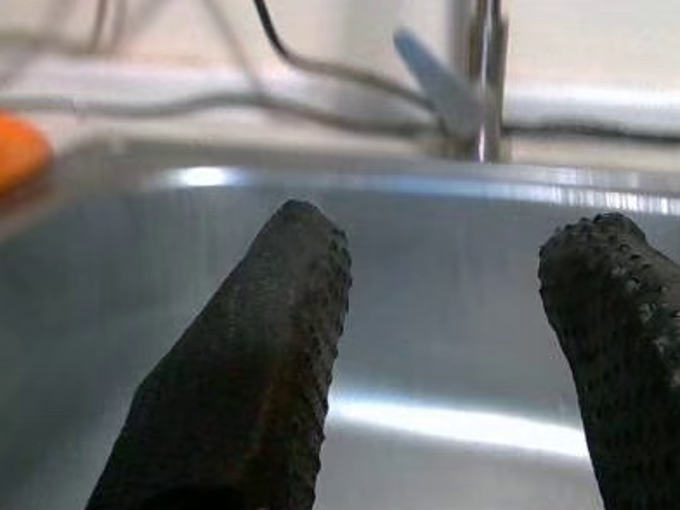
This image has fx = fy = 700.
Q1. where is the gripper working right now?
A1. over a metal sink

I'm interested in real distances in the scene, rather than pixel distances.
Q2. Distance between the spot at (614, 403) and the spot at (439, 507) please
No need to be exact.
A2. 37 cm

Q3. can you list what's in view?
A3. two dark gripper fingers, a metal sink, a metal post, a cable, a grey-blue flat thing, an orange object

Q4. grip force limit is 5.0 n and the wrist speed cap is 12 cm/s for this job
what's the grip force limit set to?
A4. 5.0 n

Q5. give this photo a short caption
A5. textured black gripper fingers over an empty-looking steel sink

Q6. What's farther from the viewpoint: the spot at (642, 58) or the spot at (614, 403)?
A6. The spot at (642, 58)

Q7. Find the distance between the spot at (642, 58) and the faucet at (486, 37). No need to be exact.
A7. 12 cm

